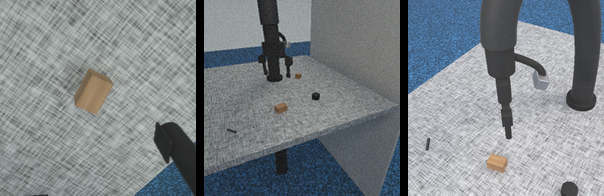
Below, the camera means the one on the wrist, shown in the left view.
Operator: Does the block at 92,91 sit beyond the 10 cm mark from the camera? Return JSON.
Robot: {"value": true}
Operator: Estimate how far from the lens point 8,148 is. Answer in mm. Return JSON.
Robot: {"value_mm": 271}
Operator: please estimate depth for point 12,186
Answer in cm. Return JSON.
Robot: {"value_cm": 30.4}
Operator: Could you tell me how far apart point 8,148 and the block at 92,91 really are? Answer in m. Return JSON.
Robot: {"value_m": 0.153}
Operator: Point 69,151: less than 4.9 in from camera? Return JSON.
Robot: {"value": false}
